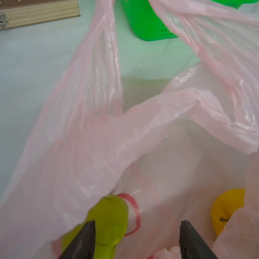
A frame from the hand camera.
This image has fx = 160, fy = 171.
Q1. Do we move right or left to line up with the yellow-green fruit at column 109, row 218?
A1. left

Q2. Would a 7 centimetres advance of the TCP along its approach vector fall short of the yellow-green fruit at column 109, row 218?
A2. no

